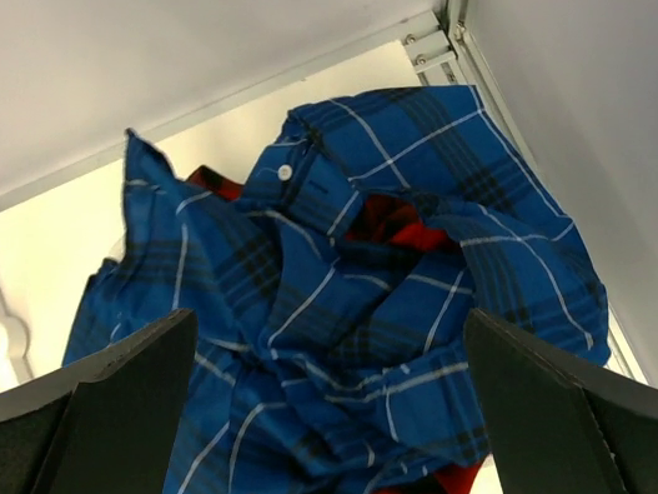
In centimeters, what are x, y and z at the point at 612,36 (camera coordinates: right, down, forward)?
(19.7, -14.6, 33.7)

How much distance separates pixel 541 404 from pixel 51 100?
546 millimetres

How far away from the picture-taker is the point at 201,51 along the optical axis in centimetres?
51.1

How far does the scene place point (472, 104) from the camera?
1.373ft

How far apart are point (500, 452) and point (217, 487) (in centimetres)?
23.6

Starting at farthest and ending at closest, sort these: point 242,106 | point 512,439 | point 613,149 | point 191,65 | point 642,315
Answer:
point 242,106, point 191,65, point 642,315, point 613,149, point 512,439

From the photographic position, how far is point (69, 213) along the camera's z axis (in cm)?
58.0

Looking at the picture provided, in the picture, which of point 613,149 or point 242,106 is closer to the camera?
point 613,149

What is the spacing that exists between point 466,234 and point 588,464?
0.769ft

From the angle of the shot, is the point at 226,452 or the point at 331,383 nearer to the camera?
the point at 226,452

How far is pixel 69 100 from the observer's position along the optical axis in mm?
505

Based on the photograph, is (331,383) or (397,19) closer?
(331,383)

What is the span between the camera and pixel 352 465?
1.025 feet

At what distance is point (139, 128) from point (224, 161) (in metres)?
0.121

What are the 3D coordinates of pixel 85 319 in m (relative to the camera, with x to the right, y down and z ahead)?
(-0.186, 0.055, 0.372)

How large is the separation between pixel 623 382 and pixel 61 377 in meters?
0.103

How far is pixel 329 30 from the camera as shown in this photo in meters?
0.556

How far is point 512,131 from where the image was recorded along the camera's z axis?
21.76 inches

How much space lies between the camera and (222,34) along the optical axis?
1.635ft

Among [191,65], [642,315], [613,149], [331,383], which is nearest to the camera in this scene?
[331,383]

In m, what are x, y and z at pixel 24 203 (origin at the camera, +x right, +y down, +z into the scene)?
(-0.370, -0.053, 0.593)

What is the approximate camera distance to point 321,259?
0.334m

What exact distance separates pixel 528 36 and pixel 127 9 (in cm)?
36.2
